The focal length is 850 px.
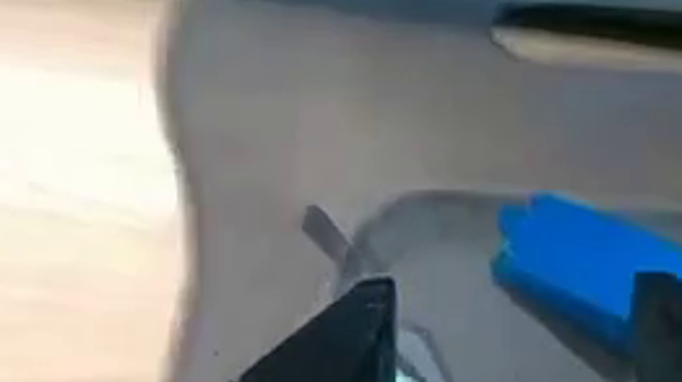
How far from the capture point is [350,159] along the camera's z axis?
0.631ft

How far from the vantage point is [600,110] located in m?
0.184

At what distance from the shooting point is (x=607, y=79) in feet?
0.613

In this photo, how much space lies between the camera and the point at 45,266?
0.659 ft

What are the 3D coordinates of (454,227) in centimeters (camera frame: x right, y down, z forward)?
(2.5, 0.8, 18.1)

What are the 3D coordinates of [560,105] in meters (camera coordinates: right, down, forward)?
(0.050, -0.020, 0.187)

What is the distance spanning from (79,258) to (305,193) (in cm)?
5.4

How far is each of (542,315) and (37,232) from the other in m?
0.118

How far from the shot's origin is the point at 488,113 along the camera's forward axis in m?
0.190

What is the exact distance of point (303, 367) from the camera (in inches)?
3.06

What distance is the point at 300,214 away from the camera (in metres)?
0.190

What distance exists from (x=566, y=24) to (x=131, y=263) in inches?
4.52

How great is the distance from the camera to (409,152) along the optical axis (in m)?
0.191

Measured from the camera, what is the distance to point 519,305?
6.78 inches

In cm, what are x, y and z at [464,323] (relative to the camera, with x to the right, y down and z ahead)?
(2.6, 2.8, 17.4)

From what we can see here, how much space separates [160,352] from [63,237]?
0.038 metres

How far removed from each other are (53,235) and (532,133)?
113mm
